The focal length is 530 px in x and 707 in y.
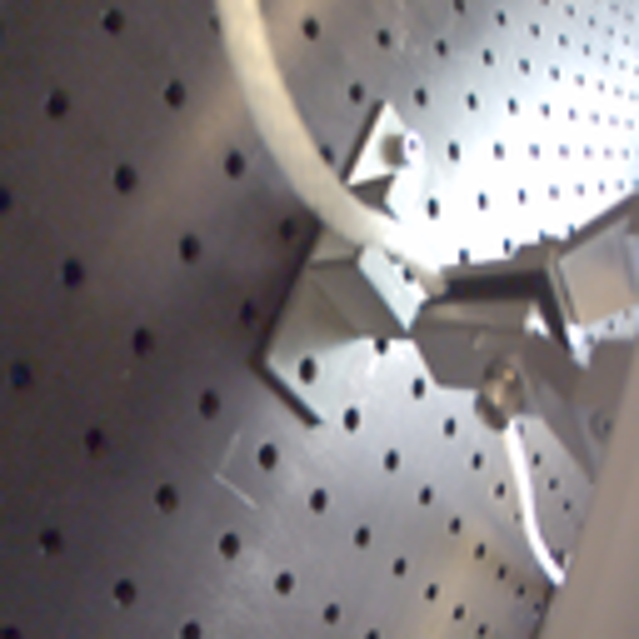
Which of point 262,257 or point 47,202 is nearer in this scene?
point 47,202

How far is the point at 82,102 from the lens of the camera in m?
0.126

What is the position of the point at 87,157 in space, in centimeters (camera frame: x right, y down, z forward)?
(-6.3, -3.3, 12.7)

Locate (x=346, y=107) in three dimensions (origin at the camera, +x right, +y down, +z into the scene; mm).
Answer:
(8, -57, 179)

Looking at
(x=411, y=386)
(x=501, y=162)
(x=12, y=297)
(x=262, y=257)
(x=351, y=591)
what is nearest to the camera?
(x=12, y=297)

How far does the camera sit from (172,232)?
143 mm

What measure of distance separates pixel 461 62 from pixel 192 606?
0.195 m

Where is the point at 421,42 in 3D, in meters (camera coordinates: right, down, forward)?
(0.040, -0.087, 0.201)

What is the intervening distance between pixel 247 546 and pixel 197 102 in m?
0.103

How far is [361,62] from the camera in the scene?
0.183 meters

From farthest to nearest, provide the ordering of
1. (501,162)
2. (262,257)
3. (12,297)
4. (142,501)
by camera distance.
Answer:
(501,162), (262,257), (142,501), (12,297)

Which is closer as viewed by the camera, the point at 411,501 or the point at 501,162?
the point at 411,501

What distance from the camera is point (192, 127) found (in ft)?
0.476

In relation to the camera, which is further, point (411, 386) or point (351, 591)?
point (411, 386)

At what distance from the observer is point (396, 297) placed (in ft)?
0.510

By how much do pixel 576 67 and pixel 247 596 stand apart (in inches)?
11.39

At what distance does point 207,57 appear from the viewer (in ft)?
0.482

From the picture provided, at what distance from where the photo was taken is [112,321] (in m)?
0.133

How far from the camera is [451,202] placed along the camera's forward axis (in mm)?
212

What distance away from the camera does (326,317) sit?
0.559ft

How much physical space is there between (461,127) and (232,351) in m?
0.128

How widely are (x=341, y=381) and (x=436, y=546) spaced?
0.080 m

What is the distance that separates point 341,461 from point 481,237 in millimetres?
101
